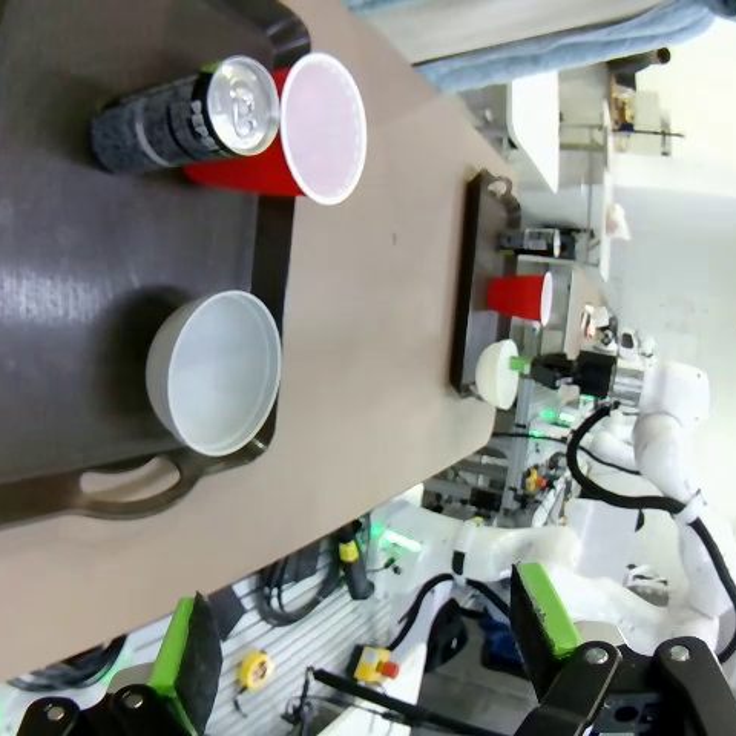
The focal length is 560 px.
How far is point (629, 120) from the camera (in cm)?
378.1
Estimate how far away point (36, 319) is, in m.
0.291
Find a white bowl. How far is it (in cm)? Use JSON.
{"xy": [215, 351], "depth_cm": 40.8}
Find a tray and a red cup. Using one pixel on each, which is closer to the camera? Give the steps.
Tray: at (69, 259), depth ~ 30.5 cm
Red cup: at (522, 298), depth ~ 96.6 cm
Depths: 30.5 < 96.6
Closer: tray
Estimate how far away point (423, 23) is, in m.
0.573
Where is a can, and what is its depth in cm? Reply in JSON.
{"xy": [215, 114], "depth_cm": 24.1}
